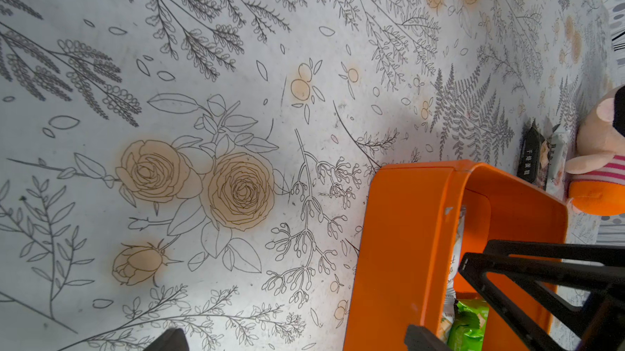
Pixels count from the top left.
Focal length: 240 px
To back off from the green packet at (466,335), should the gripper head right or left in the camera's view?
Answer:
left
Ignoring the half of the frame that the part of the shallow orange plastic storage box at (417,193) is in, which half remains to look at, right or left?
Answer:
left
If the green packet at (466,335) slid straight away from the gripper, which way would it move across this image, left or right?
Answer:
right
